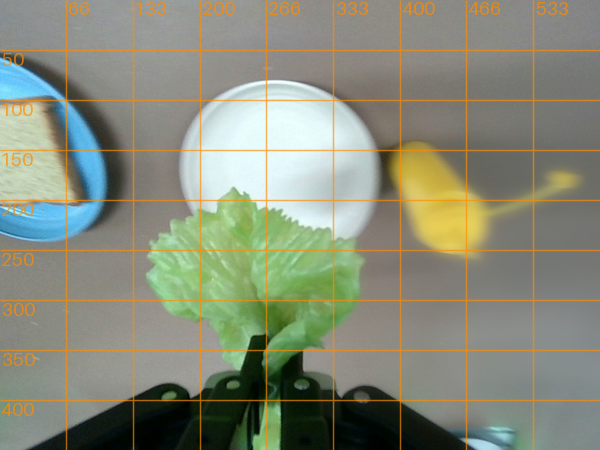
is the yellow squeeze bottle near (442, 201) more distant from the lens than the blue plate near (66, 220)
No
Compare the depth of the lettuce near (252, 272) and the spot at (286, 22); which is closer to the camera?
The lettuce near (252, 272), by the look of it.
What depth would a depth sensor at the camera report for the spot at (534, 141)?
Its depth is about 36cm.
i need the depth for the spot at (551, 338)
Roughly 50cm.
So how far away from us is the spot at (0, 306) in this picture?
Approximately 51cm.
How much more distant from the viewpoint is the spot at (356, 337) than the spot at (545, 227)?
The spot at (356, 337) is farther by 10cm.
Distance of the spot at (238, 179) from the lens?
It's 40cm away.
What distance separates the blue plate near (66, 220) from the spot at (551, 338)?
Just about 64cm.
